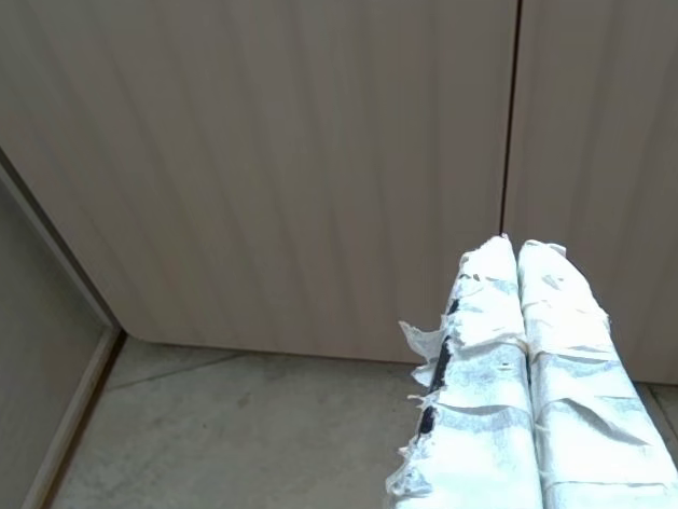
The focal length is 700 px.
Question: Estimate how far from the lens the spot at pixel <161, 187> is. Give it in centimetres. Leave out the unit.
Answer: 63.9

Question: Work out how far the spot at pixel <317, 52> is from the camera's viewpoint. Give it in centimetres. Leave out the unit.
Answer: 49.5

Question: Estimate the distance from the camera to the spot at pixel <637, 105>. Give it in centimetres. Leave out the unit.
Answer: 46.9

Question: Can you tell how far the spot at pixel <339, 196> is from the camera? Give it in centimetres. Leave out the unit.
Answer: 60.5

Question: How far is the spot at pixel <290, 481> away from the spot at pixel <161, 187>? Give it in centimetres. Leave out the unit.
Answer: 34.9

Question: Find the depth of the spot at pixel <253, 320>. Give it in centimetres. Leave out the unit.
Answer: 79.0

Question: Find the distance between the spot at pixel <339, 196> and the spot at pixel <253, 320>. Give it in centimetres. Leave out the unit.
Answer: 23.9

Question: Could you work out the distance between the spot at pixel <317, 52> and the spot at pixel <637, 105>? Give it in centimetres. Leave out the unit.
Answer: 22.1

